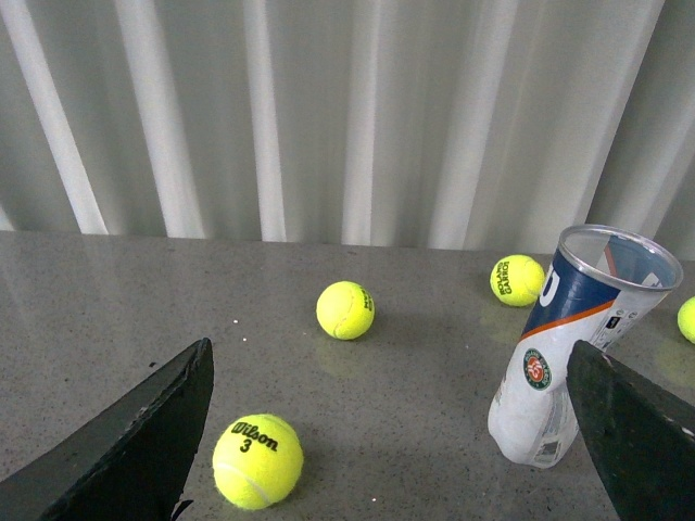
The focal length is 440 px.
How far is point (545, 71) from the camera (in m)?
0.586
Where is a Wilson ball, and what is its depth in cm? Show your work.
Pixel: (258, 461)
Opposite edges: (225, 430), (289, 493)
Span in the image = √((289 - 225)² + (493 - 430)²) = 90 px
Real span ≈ 6.8 cm
Depth = focal length × real span / span in the image = 440 × 6.8 / 90 = 33.2 cm
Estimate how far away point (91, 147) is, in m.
0.629
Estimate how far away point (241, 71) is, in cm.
58.2
